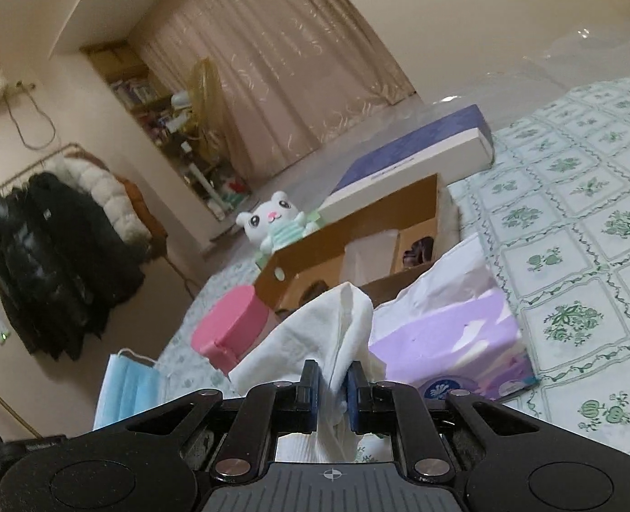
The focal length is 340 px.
> What is the range offset of pixel (297, 163) behind pixel (430, 439)? Roughly is fine.
Looks like 219 centimeters.
> Using depth, how far is the white cloth at (323, 333) from pixel (297, 163)? Roughly is fine.
223 centimeters or so.
> Let me know the depth of the purple tissue pack at (450, 345). Roughly is fine.
I'd say 20 centimeters.
